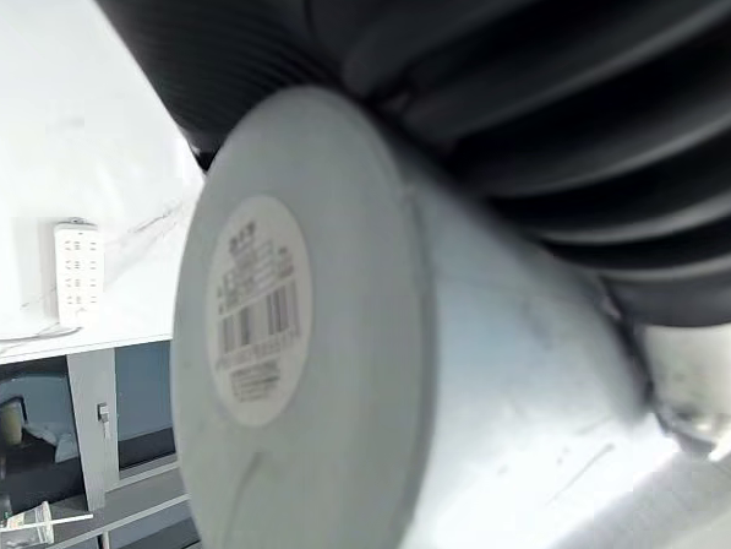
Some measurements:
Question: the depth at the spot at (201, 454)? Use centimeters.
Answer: Approx. 8.2 cm.

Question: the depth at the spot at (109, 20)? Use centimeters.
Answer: Approx. 7.7 cm.

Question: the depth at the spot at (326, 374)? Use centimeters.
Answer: Approx. 6.2 cm.

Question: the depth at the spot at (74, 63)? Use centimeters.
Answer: Approx. 50.7 cm.

